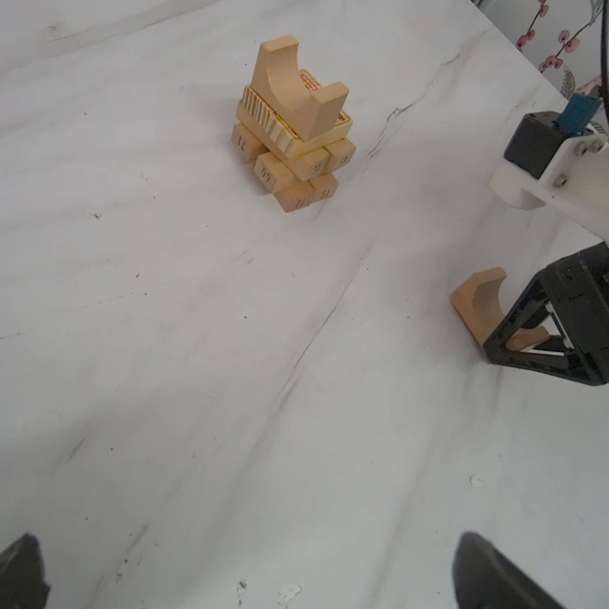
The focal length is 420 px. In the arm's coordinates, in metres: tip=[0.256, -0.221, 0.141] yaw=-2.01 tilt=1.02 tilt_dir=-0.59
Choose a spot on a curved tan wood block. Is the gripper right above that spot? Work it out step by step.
Curved tan wood block: pixel (477, 301)
Spot straight below the gripper: (183, 579)
Error right in the image: about 0.200 m
Error up in the image: about 0.164 m
Image right, in the arm's axes = (cos(yaw), sin(yaw)) = (cos(-2.01), sin(-2.01)) = (-0.425, -0.905)
Image up, in the arm's axes = (-sin(yaw), cos(yaw)) = (0.905, -0.425)
Move = error right * image right + error up * image up = 0.200 * (-0.425, -0.905) + 0.164 * (0.905, -0.425) = (0.063, -0.251) m
New position = tip + move = (0.256, -0.221) + (0.063, -0.251) = (0.319, -0.472) m
Distance to move = sqrt(0.063^2 + (-0.251)^2) = 0.259 m
Lined up (within 0.02 m)? 0.259 >= 0.02, so no
